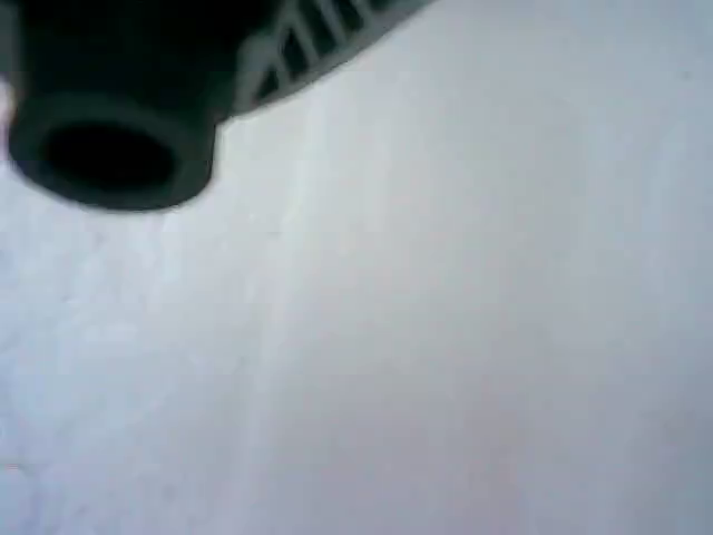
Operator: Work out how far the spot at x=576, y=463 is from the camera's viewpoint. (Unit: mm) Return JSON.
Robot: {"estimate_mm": 241}
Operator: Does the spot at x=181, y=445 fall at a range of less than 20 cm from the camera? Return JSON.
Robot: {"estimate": false}
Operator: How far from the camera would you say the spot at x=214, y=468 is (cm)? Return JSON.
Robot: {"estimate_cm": 25}
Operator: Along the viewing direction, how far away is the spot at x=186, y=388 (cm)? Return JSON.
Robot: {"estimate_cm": 25}
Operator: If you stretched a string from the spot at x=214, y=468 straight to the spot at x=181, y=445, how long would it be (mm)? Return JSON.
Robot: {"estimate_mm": 21}
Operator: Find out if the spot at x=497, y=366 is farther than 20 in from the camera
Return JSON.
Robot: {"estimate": false}
